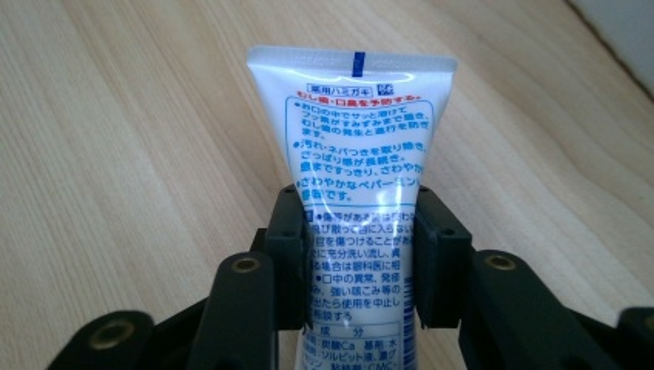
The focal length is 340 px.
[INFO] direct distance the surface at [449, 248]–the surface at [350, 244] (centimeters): 2.2
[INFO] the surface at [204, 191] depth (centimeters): 13.7
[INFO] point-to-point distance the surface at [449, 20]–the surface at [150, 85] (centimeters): 13.8
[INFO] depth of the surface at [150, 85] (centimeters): 14.9
